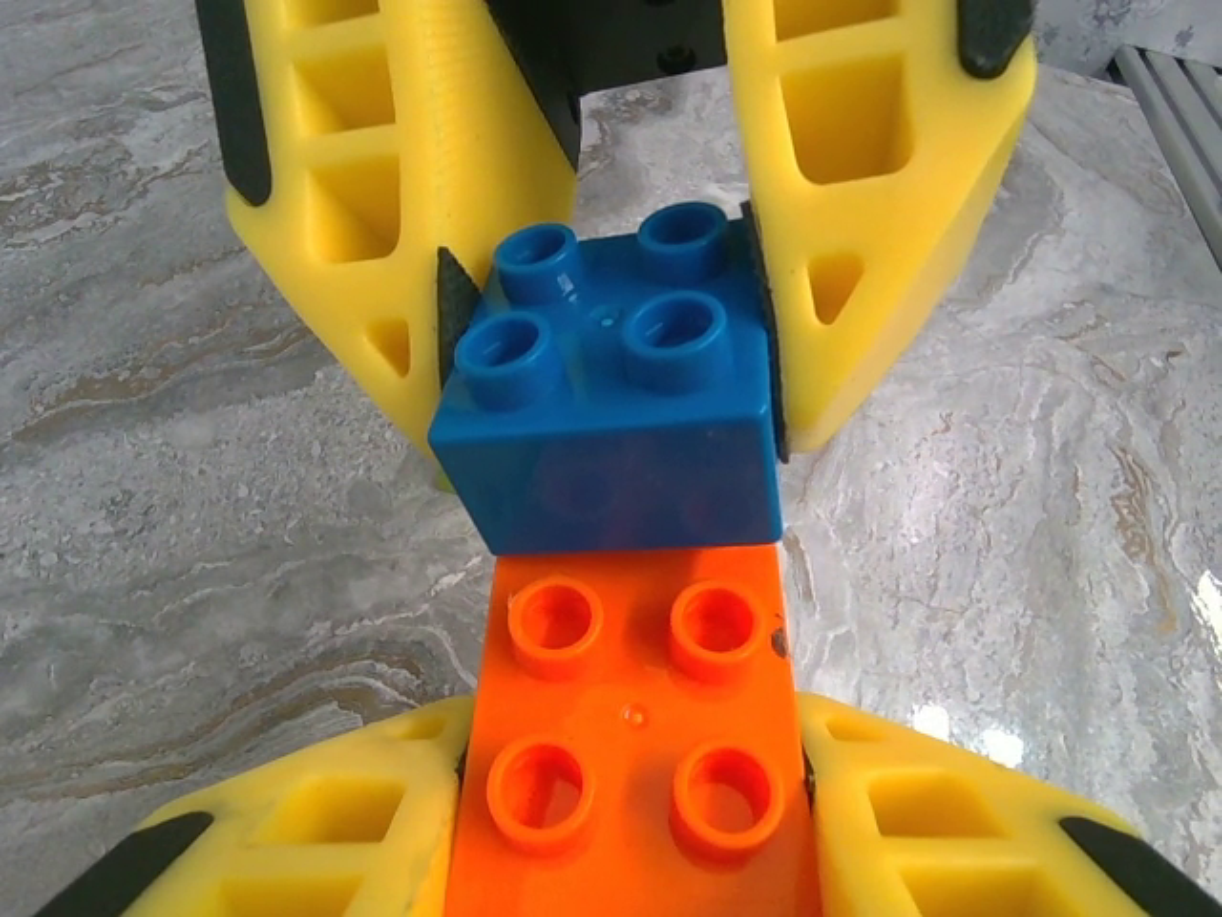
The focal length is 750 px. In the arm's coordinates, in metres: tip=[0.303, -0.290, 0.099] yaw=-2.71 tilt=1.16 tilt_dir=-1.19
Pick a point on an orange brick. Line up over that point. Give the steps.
Orange brick: pixel (631, 726)
Going straight down, the gripper lands at: (630, 741)
Error right in the picture ≈ -0.003 m
Error up in the picture ≈ -0.007 m
Picture right, in the arm's axes = (cos(yaw), sin(yaw)) = (cos(-2.71), sin(-2.71)) = (-0.908, -0.418)
Picture up, in the arm's axes = (-sin(yaw), cos(yaw)) = (0.418, -0.908)
Move = error right × picture right + error up × picture up = -0.003 × (-0.908, -0.418) + (-0.007) × (0.418, -0.908) = (0.000, 0.008) m
Goal = tip + move = (0.303, -0.290) + (0.000, 0.008) = (0.303, -0.282) m
Distance to move = √(0.000² + 0.008²) = 0.008 m
Lined up before the move (within 0.02 m)? 0.008 < 0.02, so yes
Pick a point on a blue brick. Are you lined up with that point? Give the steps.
Blue brick: pixel (611, 411)
Going straight down, the gripper lands at: (630, 741)
Error right in the picture ≈ -0.008 m
Error up in the picture ≈ 0.012 m
Picture right, in the arm's axes = (cos(yaw), sin(yaw)) = (cos(-2.71), sin(-2.71)) = (-0.908, -0.418)
Picture up, in the arm's axes = (-sin(yaw), cos(yaw)) = (0.418, -0.908)
Move = error right × picture right + error up × picture up = -0.008 × (-0.908, -0.418) + 0.012 × (0.418, -0.908) = (0.012, -0.008) m
Goal = tip + move = (0.303, -0.290) + (0.012, -0.008) = (0.315, -0.298) m
Distance to move = √(0.012² + (-0.008)²) = 0.014 m
Lined up (within 0.02 m)? 0.014 < 0.02, so yes
